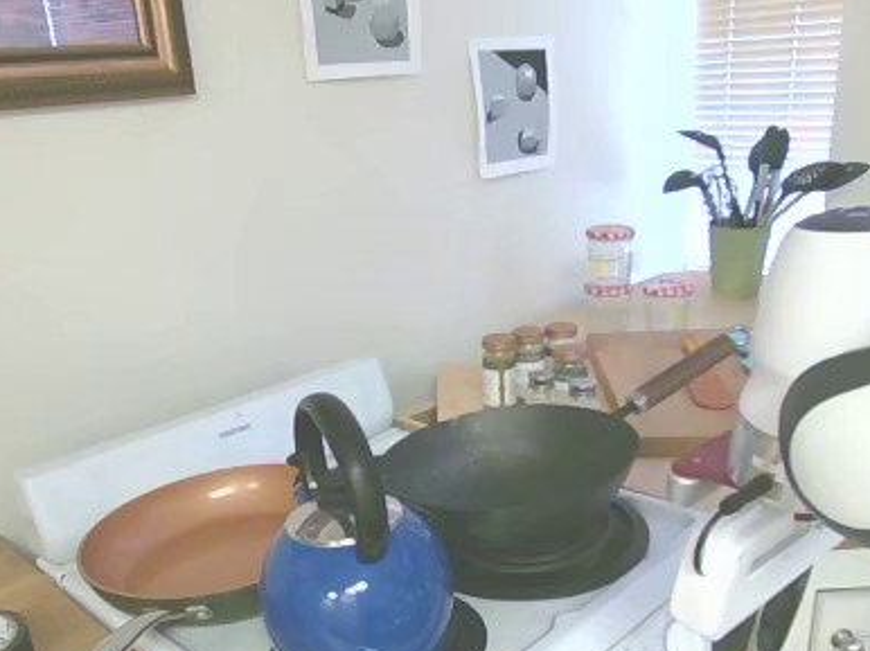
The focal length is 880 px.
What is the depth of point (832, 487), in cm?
41.3
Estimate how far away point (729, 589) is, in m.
0.538
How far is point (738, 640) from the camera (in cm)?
61.6
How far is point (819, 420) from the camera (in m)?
0.414
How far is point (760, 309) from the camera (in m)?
0.528
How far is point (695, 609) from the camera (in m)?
0.551
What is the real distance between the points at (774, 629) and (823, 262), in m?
0.302
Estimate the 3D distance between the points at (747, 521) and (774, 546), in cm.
4.2
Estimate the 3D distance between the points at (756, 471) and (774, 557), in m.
0.060
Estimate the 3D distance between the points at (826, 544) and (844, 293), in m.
0.215
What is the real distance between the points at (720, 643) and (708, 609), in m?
0.106
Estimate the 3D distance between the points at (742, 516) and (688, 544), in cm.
3.7
